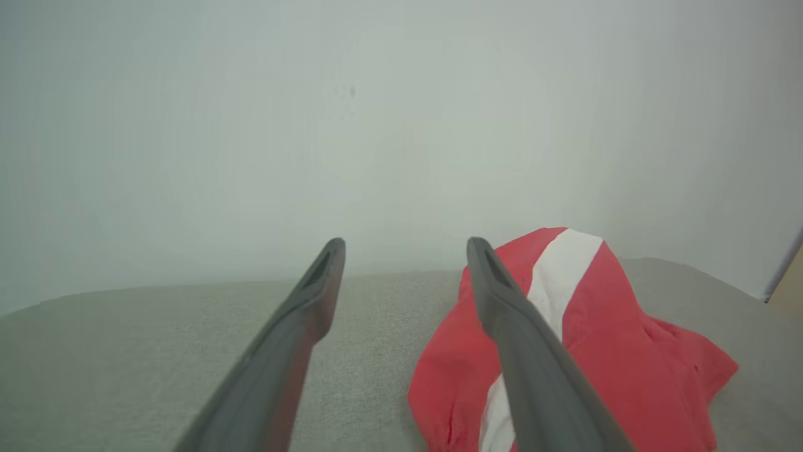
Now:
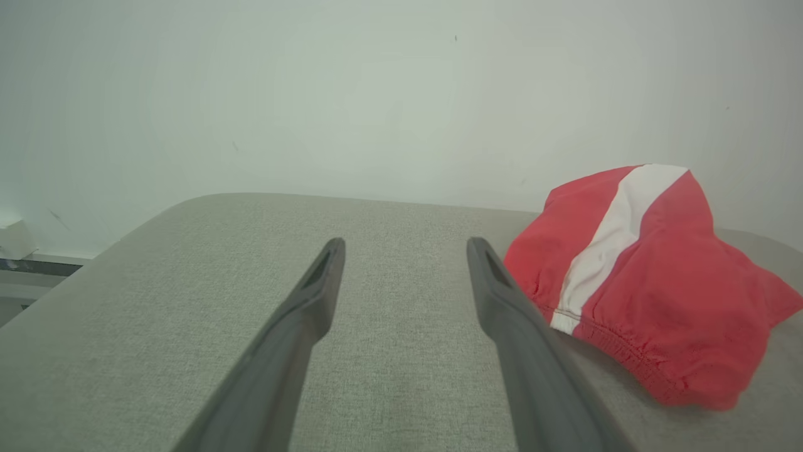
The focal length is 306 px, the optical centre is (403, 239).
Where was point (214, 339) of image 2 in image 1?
out of view
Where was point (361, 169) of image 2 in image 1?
[252, 235]
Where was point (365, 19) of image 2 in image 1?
[236, 69]
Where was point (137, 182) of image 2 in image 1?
out of view
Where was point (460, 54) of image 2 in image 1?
[353, 107]
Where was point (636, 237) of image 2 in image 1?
hidden
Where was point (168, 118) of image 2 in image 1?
out of view
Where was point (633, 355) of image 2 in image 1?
out of view
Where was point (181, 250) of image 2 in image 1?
out of view
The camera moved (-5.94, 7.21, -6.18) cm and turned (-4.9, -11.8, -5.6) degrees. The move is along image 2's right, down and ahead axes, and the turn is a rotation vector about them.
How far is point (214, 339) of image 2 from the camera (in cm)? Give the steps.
Match in image 1: out of view, so can't triangulate
Depth ≈ 23.0 cm
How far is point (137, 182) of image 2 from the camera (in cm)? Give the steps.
Match in image 1: out of view, so can't triangulate
Depth ≈ 64.0 cm
